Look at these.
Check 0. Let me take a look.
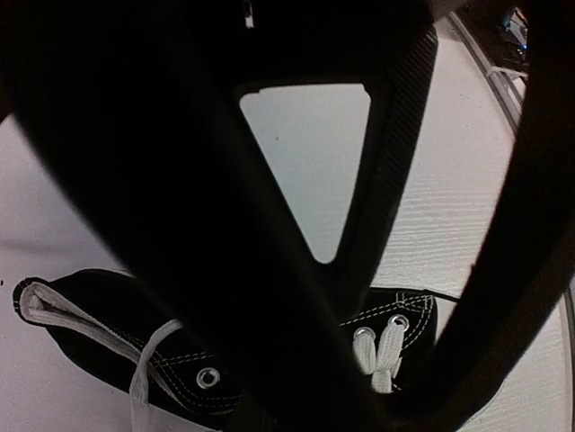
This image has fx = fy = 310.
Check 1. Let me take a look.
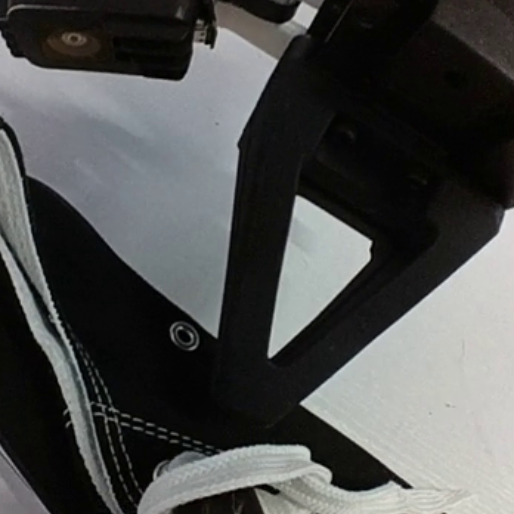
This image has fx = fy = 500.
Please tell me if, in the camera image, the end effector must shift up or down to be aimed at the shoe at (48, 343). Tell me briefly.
Go up.

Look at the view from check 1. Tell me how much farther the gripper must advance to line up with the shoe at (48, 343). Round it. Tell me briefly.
I'd say 3 centimetres.

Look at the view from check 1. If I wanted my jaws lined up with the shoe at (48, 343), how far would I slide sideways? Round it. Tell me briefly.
Best guess: 4 centimetres to the left.

